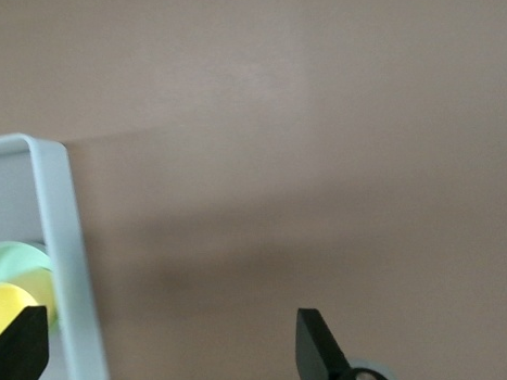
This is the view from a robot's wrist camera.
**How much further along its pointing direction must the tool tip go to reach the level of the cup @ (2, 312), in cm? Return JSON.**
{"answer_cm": 25.0}

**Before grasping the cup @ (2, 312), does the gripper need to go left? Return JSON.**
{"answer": true}

